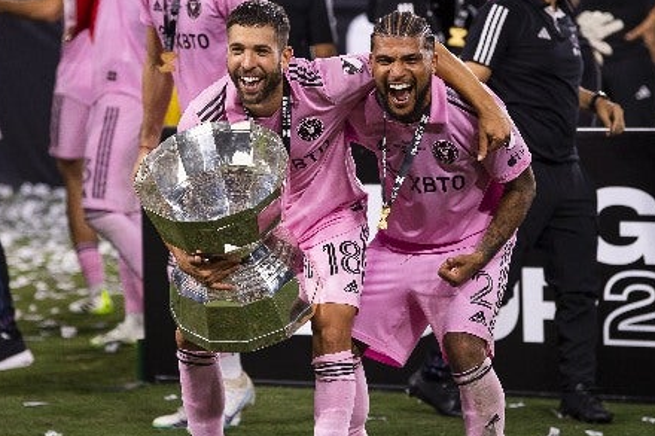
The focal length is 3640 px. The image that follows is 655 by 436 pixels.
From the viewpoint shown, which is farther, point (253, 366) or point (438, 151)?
point (253, 366)

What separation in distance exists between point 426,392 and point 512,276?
0.65m

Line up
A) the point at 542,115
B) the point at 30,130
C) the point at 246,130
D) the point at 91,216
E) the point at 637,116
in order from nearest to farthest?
the point at 246,130
the point at 542,115
the point at 91,216
the point at 637,116
the point at 30,130

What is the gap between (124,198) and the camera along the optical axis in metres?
18.2

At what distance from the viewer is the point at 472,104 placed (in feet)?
37.2

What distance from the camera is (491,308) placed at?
11.5 metres

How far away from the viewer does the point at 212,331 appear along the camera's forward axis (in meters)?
10.7

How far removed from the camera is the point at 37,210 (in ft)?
99.4

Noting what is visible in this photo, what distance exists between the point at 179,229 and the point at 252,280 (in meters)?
0.37

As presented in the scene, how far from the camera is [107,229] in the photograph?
18.3 meters

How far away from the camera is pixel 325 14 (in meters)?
18.2

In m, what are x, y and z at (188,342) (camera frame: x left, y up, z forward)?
(0.44, -0.40, 11.62)

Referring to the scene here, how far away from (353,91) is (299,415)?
4073mm

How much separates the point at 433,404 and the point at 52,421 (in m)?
1.59

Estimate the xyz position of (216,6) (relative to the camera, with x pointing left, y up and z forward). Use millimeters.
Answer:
(431, 822, 14135)

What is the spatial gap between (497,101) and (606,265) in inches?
164

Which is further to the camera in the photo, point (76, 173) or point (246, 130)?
point (76, 173)

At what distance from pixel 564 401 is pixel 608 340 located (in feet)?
2.16

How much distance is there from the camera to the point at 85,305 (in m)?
20.9

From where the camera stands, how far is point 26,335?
19.5 m

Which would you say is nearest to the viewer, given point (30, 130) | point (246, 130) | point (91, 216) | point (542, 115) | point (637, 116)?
point (246, 130)

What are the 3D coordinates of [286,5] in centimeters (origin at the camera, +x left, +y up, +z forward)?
(20, 106, 1811)

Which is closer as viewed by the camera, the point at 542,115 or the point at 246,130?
the point at 246,130
